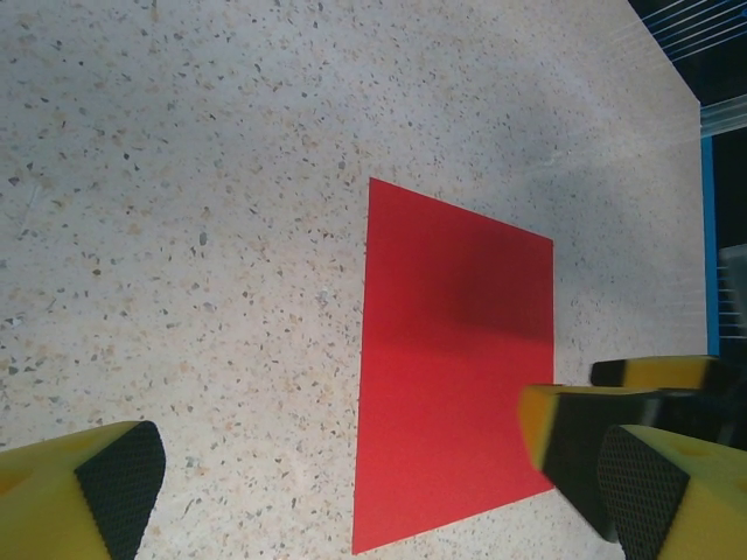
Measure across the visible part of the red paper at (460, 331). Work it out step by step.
Actual size ≈ 19.4 cm
Opposite edges: (451, 522), (466, 212)
Size in the image = √((466 − 451)² + (522 − 212)²) = 310 px
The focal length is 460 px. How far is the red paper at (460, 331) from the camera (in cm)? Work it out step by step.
Depth = focal length × actual size / size in the image = 460 × 19.4 / 310 = 28.8 cm
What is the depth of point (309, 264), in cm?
22.1
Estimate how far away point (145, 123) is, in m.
0.178
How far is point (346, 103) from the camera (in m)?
0.244
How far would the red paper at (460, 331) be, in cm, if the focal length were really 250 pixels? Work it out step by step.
Depth = focal length × actual size / size in the image = 250 × 19.4 / 310 = 15.6 cm
